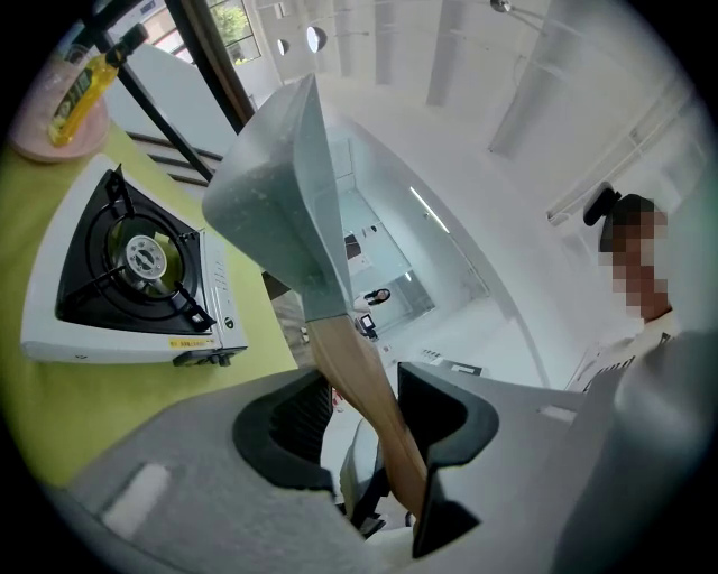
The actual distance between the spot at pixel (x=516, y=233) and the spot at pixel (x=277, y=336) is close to 218 cm.
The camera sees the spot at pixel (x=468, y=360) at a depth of 114 cm.
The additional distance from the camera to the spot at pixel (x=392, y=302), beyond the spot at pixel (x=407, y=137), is 193 cm.
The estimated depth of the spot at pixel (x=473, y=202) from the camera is 146 cm.
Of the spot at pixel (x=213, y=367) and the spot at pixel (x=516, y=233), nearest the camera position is the spot at pixel (x=213, y=367).
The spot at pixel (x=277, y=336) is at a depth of 57 cm.
